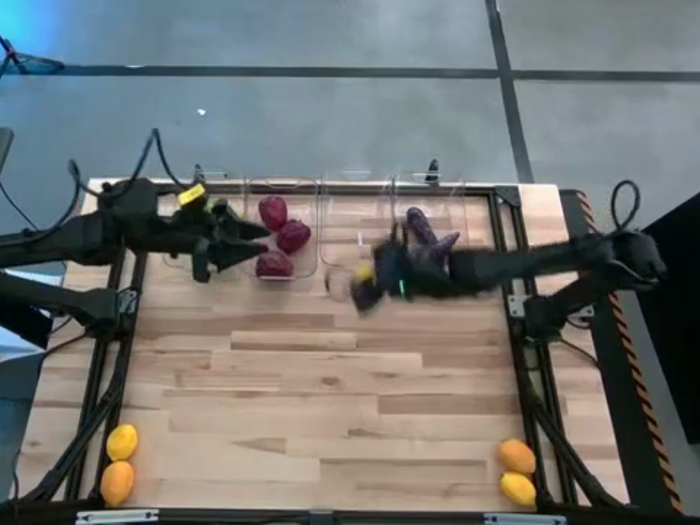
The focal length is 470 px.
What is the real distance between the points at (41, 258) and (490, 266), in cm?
67.0
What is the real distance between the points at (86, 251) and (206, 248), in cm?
19.0
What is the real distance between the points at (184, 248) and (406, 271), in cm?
33.3
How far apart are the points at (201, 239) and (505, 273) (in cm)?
44.7
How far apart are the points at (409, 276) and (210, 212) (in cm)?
32.7
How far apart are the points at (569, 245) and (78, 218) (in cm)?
71.9
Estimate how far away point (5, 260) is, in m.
0.668
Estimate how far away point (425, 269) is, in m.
0.720
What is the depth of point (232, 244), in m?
0.659
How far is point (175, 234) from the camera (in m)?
0.672
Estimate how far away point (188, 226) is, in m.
0.661
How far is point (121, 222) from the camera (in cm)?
61.6
